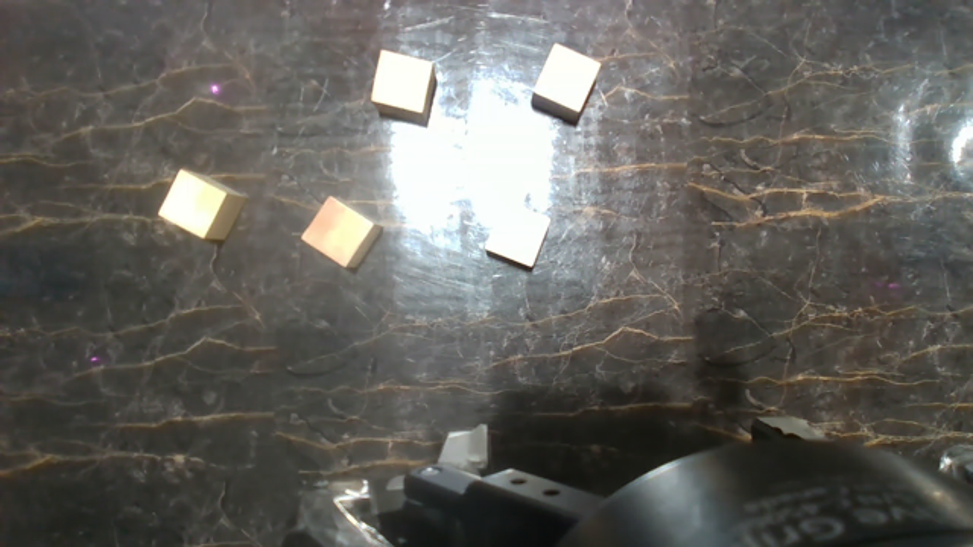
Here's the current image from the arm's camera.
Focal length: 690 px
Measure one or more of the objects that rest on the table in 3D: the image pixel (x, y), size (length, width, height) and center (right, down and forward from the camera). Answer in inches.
1. wooden cube: [564, 84]; [1.3, 1.2, 1.2]; [1.8, -4.3, 16.0] in
2. wooden cube: [403, 87]; [1.3, 1.3, 1.2]; [-1.8, -4.2, 16.1] in
3. wooden cube: [198, 204]; [1.3, 1.3, 1.2]; [-6.5, -1.6, 16.2] in
4. wooden cube: [341, 234]; [1.3, 1.2, 1.2]; [-3.3, -0.9, 16.2] in

